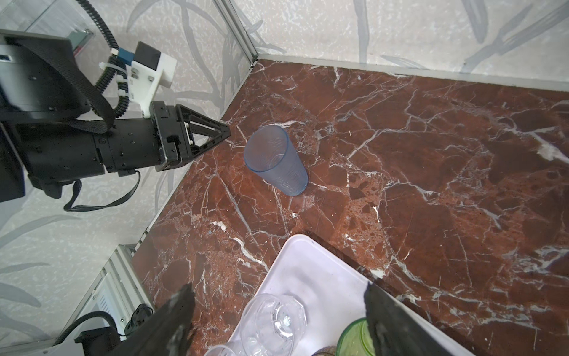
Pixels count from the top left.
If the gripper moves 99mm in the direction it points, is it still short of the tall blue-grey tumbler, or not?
yes

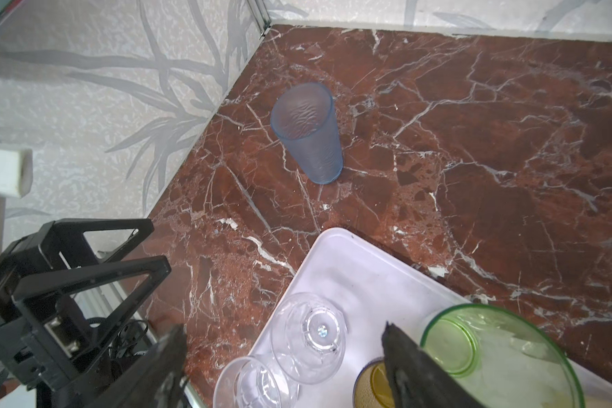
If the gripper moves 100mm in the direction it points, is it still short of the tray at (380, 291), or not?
yes

